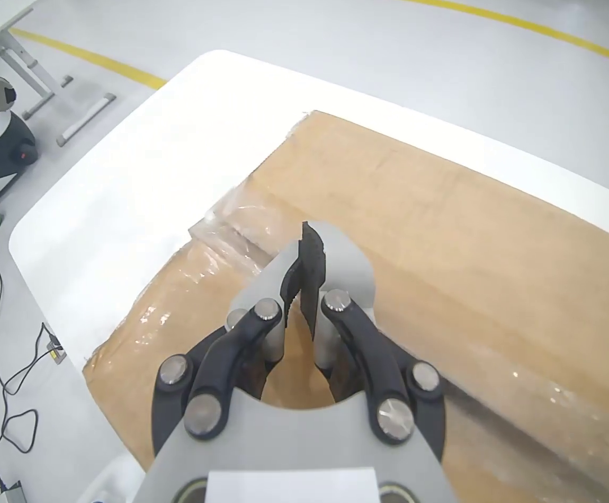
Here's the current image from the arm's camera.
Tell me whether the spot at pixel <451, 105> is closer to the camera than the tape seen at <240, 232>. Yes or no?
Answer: no
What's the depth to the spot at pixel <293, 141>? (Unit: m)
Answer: 0.185 m.
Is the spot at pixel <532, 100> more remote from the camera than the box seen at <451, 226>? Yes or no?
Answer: yes
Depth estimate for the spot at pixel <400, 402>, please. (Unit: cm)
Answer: It's roughly 6.0 cm from the lens.
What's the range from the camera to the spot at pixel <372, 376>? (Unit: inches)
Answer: Estimated at 2.6 in.
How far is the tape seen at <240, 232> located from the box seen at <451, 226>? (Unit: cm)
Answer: That's roughly 12.6 cm.
